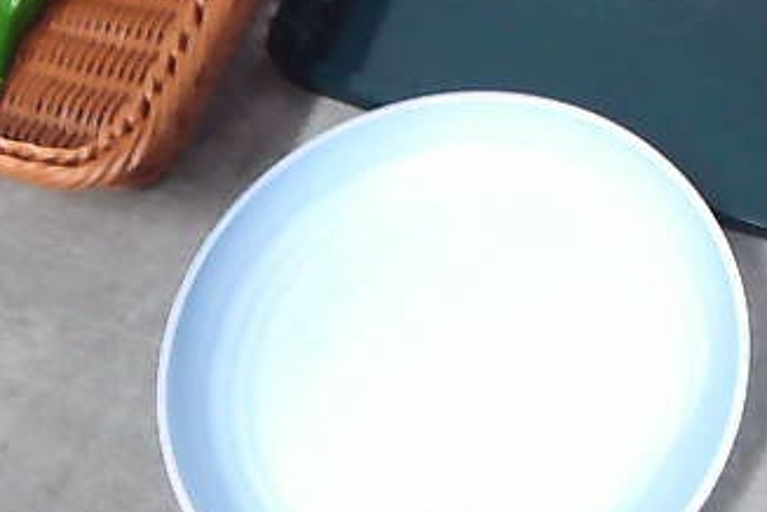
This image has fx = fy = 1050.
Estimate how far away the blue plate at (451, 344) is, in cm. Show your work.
Physical size ≈ 19.8 cm
Edges: (160, 361), (749, 367)
Size in pixels = √((749 - 160)² + (367 - 361)²) = 589 px
Distance = focal length × physical size / size in pixels = 1050 × 19.8 / 589 = 35.3 cm
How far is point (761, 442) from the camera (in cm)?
33.9
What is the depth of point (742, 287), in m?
0.331
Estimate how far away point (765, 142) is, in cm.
37.0
